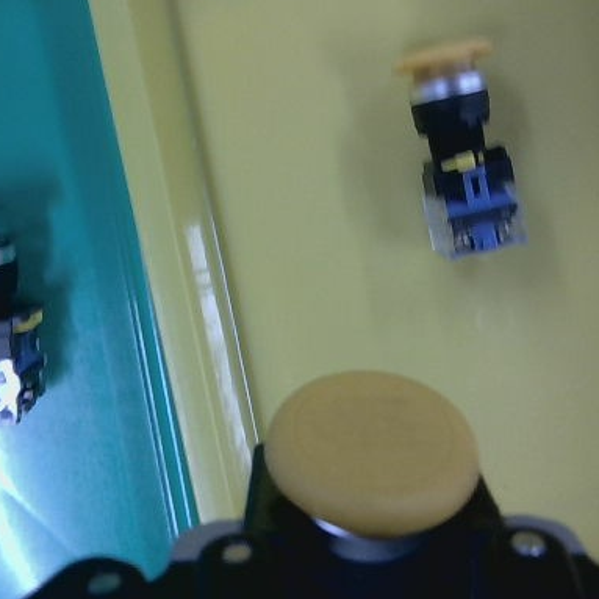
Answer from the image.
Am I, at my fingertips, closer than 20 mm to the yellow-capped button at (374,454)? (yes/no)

no

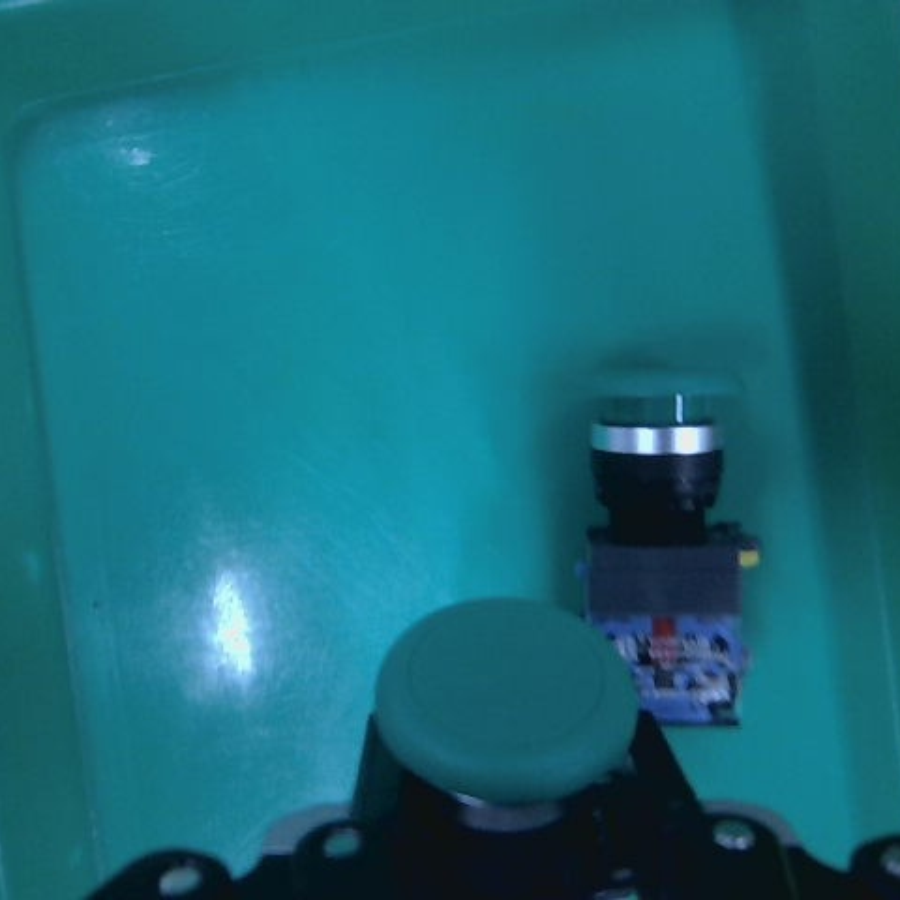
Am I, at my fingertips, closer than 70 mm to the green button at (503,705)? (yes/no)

yes

